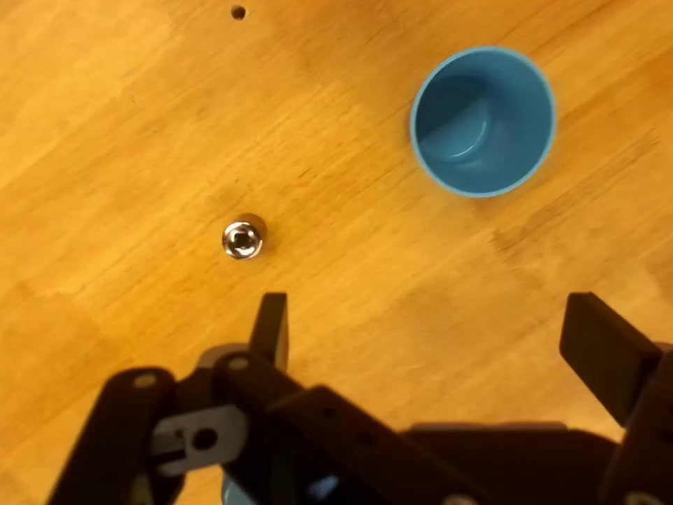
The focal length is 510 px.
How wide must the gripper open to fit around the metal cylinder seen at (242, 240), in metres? It measures about 0.029 metres.
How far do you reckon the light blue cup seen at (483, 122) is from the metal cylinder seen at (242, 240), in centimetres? Close to 18.2 centimetres.
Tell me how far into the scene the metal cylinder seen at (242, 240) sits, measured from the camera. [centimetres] Roughly 35.5 centimetres from the viewpoint.
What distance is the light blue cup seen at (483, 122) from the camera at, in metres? 0.347 metres.
